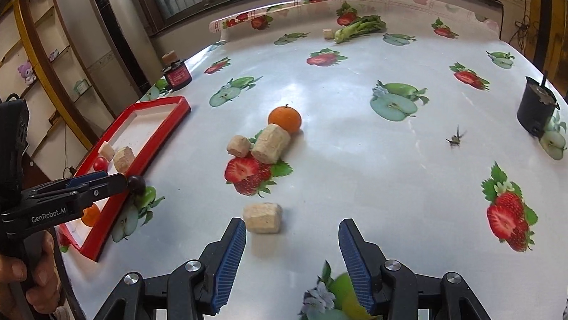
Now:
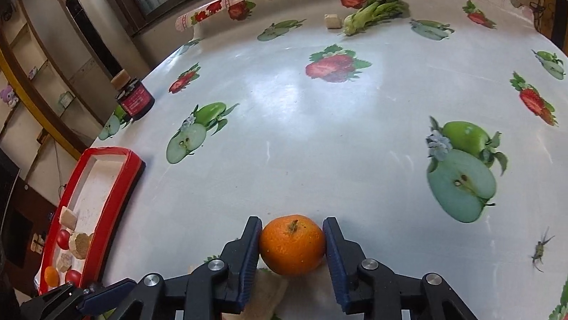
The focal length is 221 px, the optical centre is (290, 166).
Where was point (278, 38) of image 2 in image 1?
[289, 44]
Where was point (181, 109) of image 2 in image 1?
[217, 82]
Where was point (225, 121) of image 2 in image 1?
[254, 85]
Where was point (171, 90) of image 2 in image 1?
[206, 72]
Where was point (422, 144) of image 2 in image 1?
[369, 91]
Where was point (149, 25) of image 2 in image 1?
[168, 29]
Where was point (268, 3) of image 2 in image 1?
[283, 18]
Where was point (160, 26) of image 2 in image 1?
[179, 31]
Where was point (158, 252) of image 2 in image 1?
[203, 147]
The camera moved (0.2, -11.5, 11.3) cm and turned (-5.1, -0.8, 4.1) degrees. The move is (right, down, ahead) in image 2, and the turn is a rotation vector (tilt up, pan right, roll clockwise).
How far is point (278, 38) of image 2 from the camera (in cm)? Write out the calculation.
Same point in image 1: (289, 44)
Lens distortion: too large to triangulate
Depth ≈ 32.1 cm
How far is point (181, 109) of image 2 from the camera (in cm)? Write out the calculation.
Same point in image 1: (217, 82)
Lens distortion: too large to triangulate
Depth ≈ 27.6 cm
